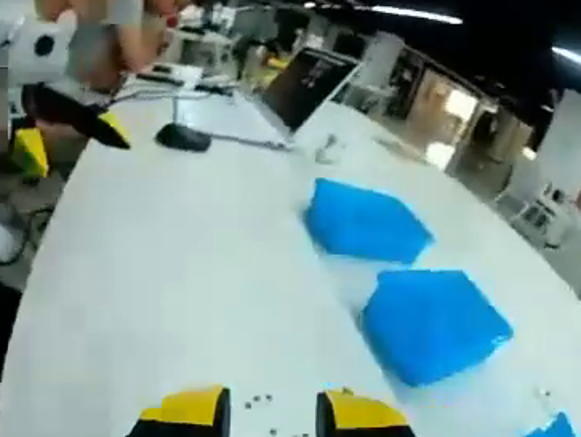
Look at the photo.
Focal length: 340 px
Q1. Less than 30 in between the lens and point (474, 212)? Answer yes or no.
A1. no

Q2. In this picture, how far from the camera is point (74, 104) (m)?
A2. 0.269 m

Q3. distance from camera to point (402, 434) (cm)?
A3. 7.6 cm

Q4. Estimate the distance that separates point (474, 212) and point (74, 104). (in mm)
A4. 998 mm

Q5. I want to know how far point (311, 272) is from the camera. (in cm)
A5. 38.8 cm

